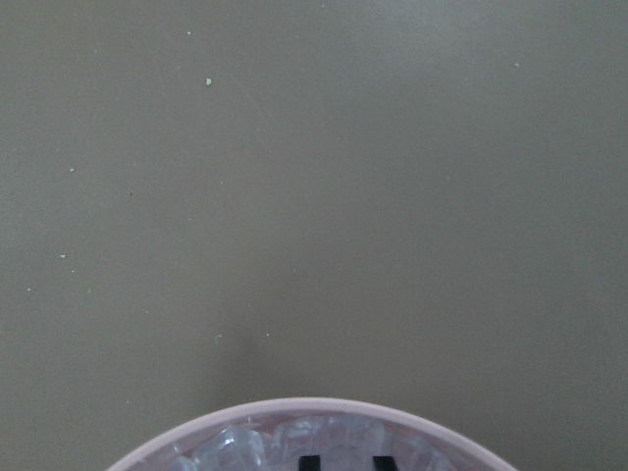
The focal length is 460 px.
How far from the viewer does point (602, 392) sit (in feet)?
0.741

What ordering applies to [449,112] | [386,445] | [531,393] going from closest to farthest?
1. [386,445]
2. [531,393]
3. [449,112]

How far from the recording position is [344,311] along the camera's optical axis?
238 mm

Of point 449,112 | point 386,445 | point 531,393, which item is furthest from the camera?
point 449,112

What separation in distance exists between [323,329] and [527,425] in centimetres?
11.1

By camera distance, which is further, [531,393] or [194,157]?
[194,157]

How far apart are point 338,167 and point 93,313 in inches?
6.03

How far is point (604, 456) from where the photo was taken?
0.723 ft

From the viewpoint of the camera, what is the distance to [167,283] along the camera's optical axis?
24.5cm

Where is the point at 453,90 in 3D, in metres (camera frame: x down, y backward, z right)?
(-0.083, -0.258, 0.079)

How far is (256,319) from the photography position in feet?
0.785

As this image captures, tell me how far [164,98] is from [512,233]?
20.8 cm

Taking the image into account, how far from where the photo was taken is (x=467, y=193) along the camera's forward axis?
0.247 m

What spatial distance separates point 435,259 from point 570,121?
109mm

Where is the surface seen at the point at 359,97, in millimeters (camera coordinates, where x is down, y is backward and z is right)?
(-80, -259, 26)

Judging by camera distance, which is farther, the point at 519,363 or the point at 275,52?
the point at 275,52

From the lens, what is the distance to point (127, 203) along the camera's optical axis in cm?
25.4

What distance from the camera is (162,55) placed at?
0.883 ft

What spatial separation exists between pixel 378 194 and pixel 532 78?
0.111 m

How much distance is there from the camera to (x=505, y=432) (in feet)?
0.736

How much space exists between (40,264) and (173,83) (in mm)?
125

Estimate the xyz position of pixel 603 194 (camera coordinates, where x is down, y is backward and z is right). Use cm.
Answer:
(-2.3, -24.4, 15.5)
